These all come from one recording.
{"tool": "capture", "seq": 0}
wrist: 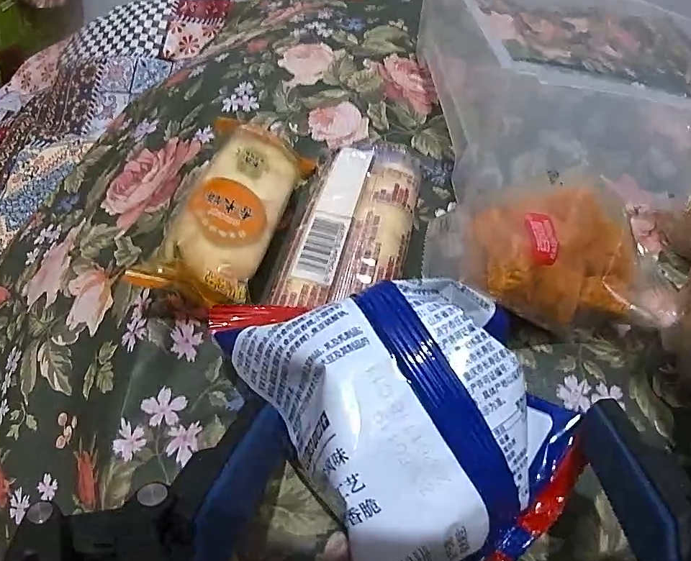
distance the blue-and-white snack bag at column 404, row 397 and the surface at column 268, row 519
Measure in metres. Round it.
About 0.06 metres apart.
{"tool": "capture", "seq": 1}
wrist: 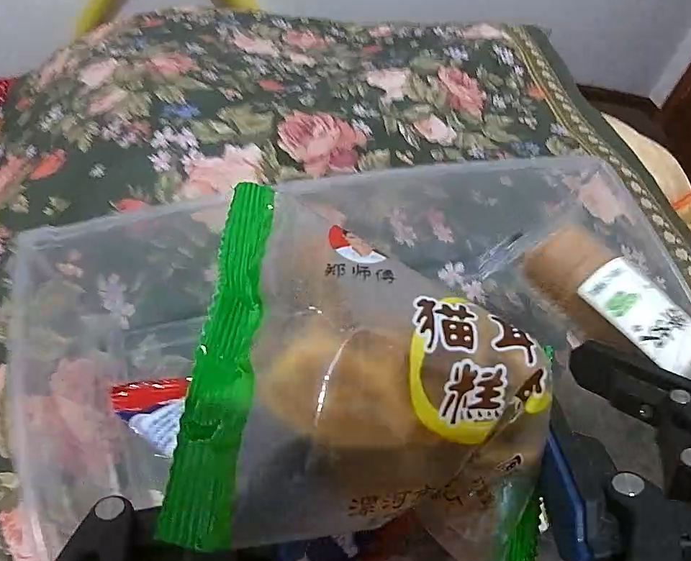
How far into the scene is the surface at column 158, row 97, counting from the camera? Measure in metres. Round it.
Somewhere near 0.27 metres.
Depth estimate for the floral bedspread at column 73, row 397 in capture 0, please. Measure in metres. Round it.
The depth is 0.15 metres.
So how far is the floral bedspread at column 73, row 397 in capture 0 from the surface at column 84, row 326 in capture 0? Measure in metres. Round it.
The distance is about 0.03 metres.
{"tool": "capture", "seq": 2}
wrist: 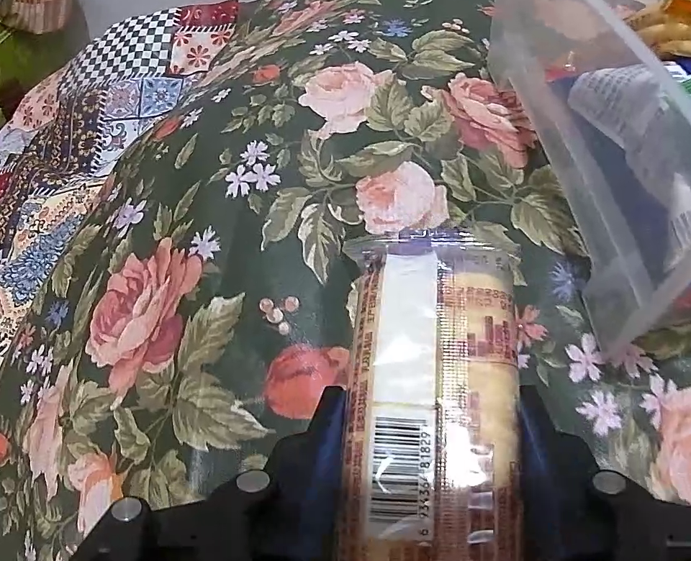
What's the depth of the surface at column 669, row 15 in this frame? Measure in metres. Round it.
Maybe 0.10 metres.
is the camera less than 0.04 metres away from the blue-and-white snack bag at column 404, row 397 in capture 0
no
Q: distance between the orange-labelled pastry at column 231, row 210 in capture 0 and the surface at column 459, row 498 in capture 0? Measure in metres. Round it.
0.13 metres or so.
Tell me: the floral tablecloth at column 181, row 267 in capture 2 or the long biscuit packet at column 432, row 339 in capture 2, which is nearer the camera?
The long biscuit packet is the nearer one.
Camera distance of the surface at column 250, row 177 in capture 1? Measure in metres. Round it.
0.24 metres or so.
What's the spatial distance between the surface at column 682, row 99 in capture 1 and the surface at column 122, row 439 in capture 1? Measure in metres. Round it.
My estimate is 2.28 metres.
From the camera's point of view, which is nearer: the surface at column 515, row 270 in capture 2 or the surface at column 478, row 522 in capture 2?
Pretty sure it's the surface at column 478, row 522 in capture 2.
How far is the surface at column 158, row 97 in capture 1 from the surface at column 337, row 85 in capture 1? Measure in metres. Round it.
Around 0.16 metres, point to point.
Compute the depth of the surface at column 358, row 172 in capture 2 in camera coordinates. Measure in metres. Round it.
0.17 metres.
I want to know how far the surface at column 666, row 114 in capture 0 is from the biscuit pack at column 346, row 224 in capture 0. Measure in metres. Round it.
0.14 metres or so.
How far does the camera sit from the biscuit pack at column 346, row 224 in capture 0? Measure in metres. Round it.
Close to 0.17 metres.
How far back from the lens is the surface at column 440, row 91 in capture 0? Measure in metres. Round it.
I'd estimate 0.22 metres.
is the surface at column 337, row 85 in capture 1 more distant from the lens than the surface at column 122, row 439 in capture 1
yes
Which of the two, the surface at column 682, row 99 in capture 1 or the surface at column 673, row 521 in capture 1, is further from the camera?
The surface at column 682, row 99 in capture 1 is deeper.
